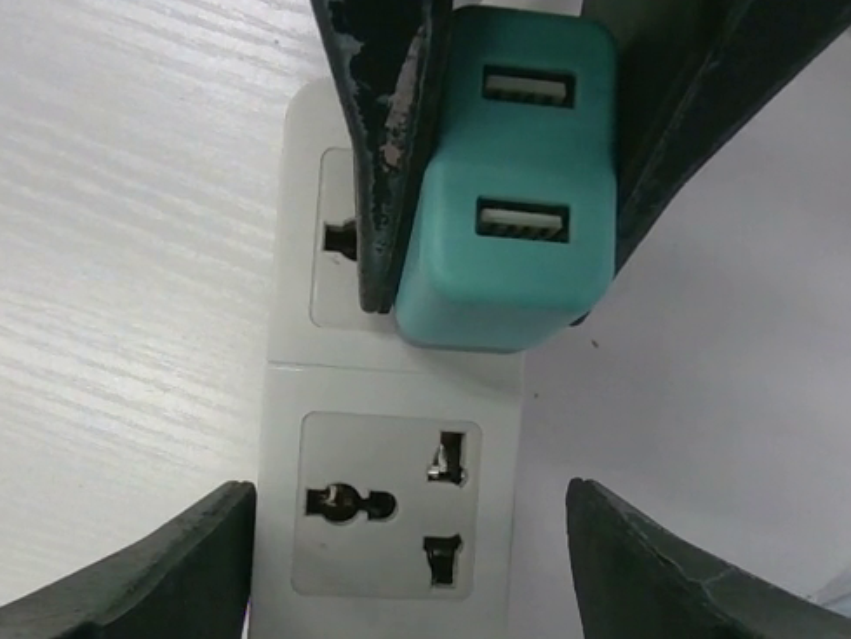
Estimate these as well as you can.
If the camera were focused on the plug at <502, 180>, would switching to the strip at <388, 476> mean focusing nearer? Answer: no
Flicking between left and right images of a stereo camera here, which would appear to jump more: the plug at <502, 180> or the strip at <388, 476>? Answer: the plug
